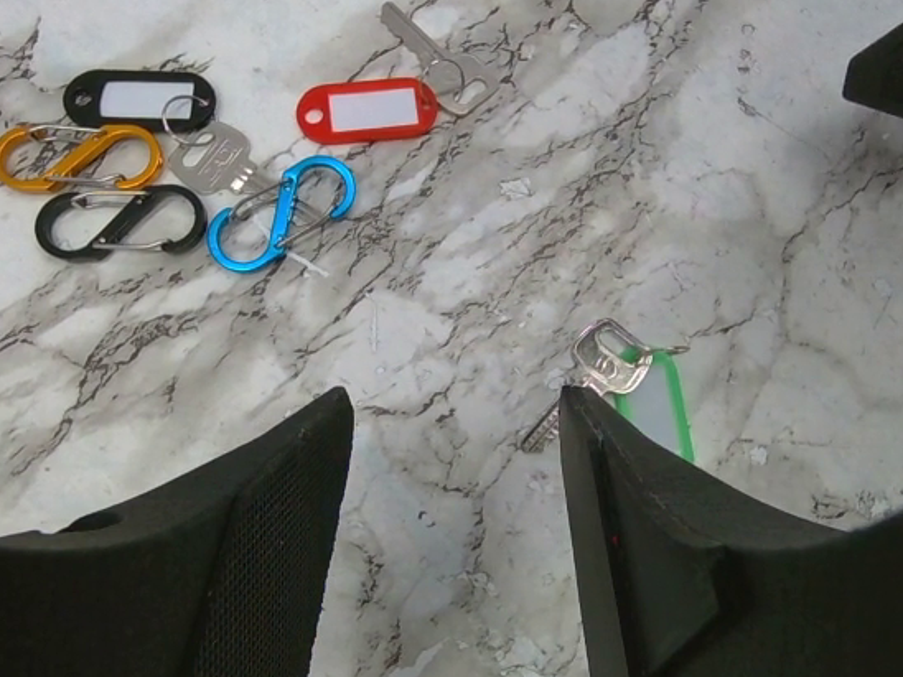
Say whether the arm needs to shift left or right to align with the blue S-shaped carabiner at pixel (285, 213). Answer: Left
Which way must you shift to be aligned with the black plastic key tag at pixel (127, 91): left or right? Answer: Left
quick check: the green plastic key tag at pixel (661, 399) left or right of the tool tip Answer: Right
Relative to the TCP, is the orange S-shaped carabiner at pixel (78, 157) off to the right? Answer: No
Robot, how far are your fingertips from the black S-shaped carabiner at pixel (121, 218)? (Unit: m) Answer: 0.131 m
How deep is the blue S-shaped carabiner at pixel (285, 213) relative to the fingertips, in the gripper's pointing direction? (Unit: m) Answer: 0.079 m
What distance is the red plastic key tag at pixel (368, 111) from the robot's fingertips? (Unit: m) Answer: 0.123 m
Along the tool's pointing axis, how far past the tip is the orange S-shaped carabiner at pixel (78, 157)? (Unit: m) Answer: 0.092 m
